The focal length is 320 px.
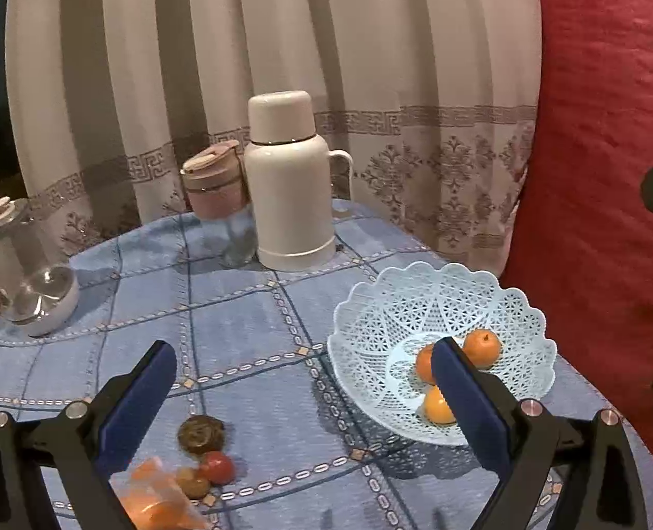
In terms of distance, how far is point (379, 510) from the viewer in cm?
18.5

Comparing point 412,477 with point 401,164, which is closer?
point 412,477

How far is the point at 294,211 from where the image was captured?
42.0 centimetres

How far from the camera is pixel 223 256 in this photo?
50.2 cm

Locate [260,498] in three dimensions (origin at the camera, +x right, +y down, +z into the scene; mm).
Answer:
(-47, 184, 197)

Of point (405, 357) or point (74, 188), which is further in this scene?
point (74, 188)

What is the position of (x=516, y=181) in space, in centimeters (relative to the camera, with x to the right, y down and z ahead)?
(63.7, -26.8, 90.1)

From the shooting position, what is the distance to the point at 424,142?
733 mm

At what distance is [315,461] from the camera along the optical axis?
0.226 m

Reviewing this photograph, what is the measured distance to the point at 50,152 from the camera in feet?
1.288

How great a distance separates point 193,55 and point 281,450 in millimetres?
624

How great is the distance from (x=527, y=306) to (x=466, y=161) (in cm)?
55.7

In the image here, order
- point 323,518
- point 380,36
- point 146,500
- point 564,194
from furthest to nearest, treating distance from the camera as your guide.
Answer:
1. point 564,194
2. point 380,36
3. point 323,518
4. point 146,500

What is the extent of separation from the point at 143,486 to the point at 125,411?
0.543ft

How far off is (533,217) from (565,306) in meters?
0.325

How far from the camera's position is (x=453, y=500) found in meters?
0.182

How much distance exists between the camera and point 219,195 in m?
0.402
